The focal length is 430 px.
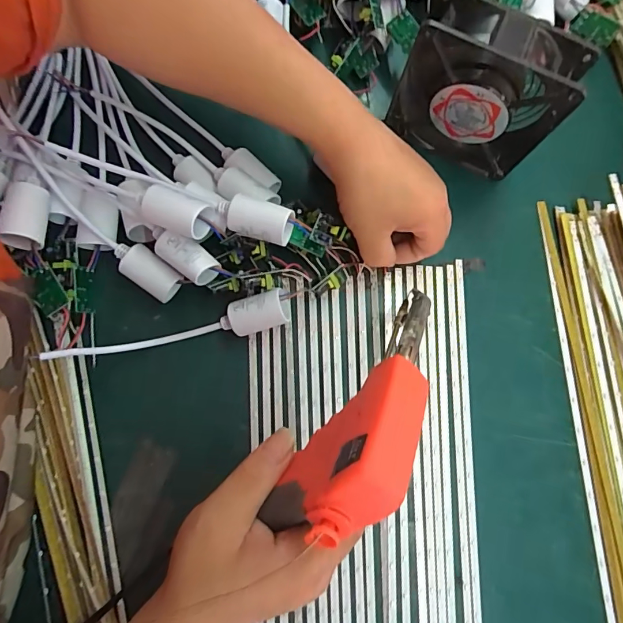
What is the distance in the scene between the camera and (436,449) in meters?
0.34

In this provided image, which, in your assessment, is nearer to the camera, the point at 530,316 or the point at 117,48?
the point at 117,48

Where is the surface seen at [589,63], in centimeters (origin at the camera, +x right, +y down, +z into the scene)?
(19.0, -16.9, 29.6)

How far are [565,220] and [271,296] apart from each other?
0.27m

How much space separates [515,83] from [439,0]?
7.9 cm

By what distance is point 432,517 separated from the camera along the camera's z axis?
33.9 cm

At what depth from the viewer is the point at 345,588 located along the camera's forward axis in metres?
0.32

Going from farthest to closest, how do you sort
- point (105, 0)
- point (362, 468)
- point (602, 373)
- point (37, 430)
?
1. point (602, 373)
2. point (37, 430)
3. point (105, 0)
4. point (362, 468)

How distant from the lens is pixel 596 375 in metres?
0.36

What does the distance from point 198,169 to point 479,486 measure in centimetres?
33.9

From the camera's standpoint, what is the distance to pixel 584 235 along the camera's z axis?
1.260 feet

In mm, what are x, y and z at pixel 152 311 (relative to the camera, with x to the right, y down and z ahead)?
(-130, 0, 354)

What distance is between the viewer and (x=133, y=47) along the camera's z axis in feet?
1.02

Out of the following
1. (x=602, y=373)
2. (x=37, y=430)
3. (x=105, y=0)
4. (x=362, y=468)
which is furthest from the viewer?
(x=602, y=373)

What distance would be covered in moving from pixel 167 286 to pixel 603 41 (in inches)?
18.21

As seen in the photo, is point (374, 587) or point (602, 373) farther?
point (602, 373)

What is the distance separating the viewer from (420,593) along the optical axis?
1.074 feet

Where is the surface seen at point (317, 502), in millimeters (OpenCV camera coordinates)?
(3, 82, 186)

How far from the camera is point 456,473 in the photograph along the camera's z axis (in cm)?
34.3

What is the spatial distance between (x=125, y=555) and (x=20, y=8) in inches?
14.08

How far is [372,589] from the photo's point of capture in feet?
1.05

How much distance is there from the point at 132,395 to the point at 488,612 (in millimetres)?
317

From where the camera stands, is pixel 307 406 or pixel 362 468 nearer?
pixel 362 468
